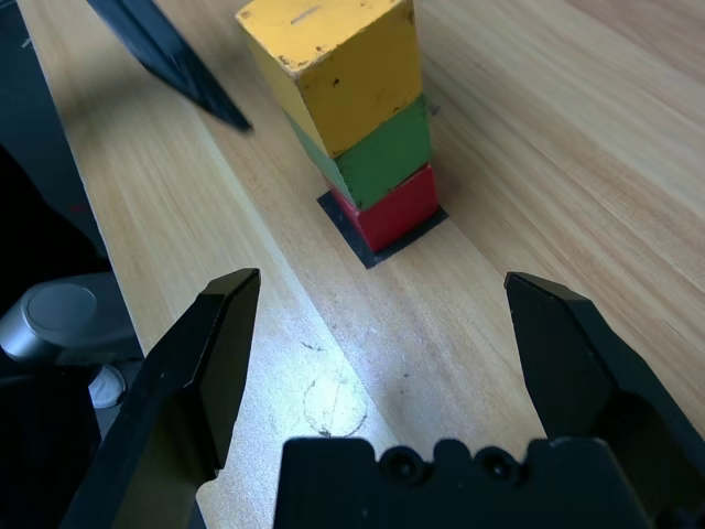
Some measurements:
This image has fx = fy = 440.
Operator: What's the camera's distance to the spot at pixel x=666, y=503?
Robot: The spot at pixel x=666, y=503 sits about 6.9cm away.
Operator: Give the depth of the spot at pixel x=236, y=348 relative to the camera.
Robot: About 10.6cm from the camera.
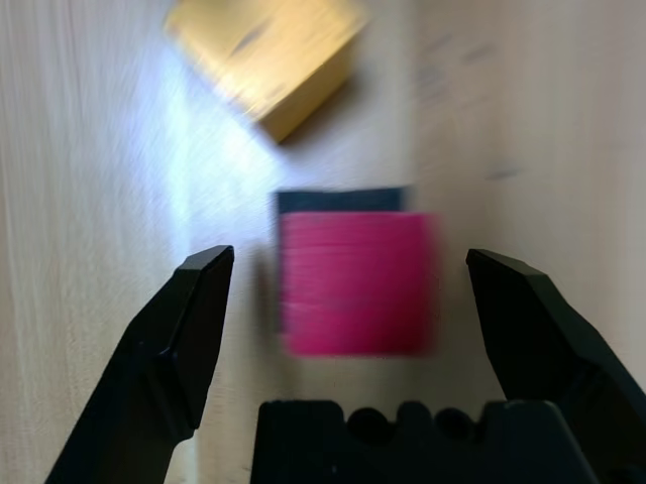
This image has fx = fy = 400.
Operator: What's the camera's distance to the spot at pixel x=181, y=465?
Robot: The spot at pixel x=181, y=465 sits about 15.2cm away.
Operator: Give the depth of the spot at pixel x=45, y=355 relative to the camera.
Robot: About 15.0cm from the camera.
